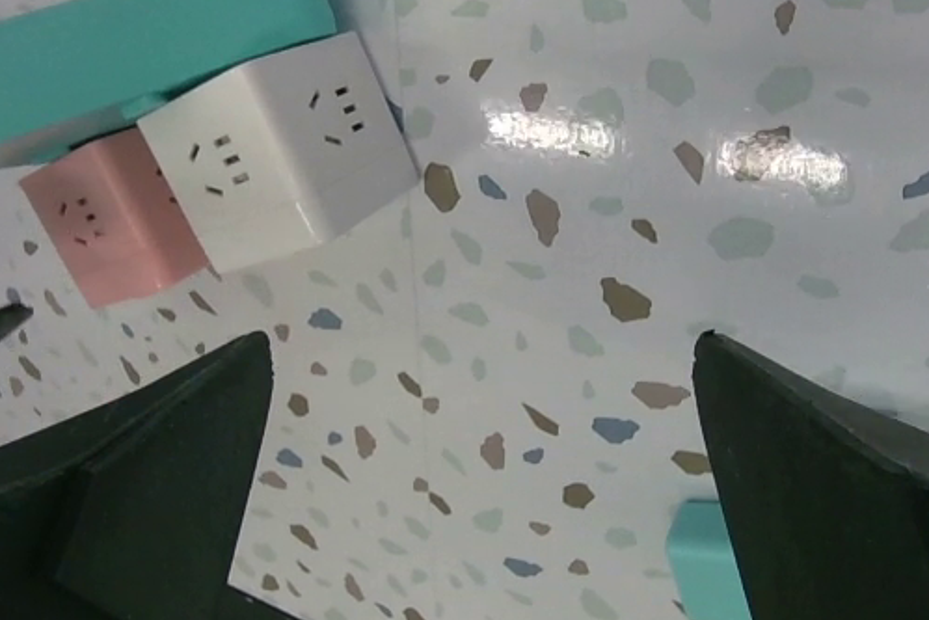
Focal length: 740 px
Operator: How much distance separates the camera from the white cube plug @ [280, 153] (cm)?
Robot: It's roughly 21.9cm from the lens.
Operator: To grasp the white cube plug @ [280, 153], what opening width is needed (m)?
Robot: 0.078m
